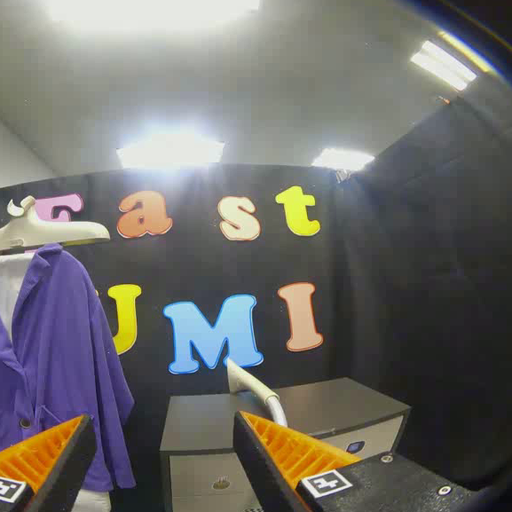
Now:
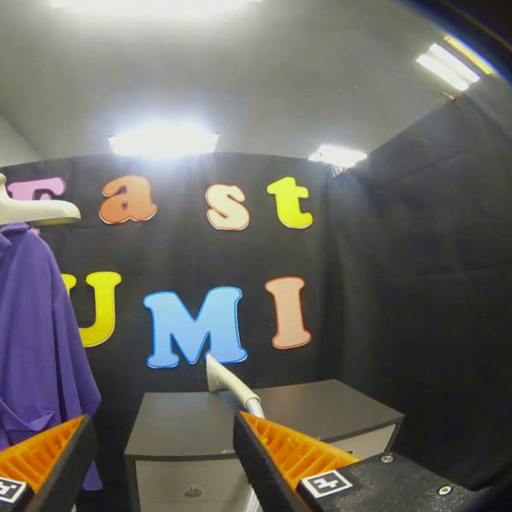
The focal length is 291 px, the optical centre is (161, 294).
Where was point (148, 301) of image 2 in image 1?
[168, 310]
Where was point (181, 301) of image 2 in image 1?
[199, 309]
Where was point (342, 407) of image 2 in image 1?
[353, 403]
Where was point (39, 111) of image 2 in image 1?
[46, 125]
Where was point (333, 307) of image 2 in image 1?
[343, 310]
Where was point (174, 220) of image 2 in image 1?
[188, 232]
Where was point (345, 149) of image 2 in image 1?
[348, 155]
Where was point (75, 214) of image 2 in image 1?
[105, 234]
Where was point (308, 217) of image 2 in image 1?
[316, 225]
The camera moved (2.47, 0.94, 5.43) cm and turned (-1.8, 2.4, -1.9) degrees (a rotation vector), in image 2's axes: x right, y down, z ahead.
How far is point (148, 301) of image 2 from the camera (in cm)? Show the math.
Same point in image 1: (168, 310)
Lens distortion: small
With the camera's turn undone = (168, 310) rotated by (1.8, -2.4, 1.9) degrees = (155, 301)
Parallax in x = 155 - 148 = 7 px, too small to triangulate
Depth ≈ 101.1 cm
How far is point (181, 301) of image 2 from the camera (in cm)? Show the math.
Same point in image 1: (199, 309)
Lens distortion: small
With the camera's turn undone = (199, 309) rotated by (1.8, -2.4, 1.9) degrees = (186, 301)
Parallax in x = 186 - 181 = 5 px, too small to triangulate
Depth ≈ 101.0 cm
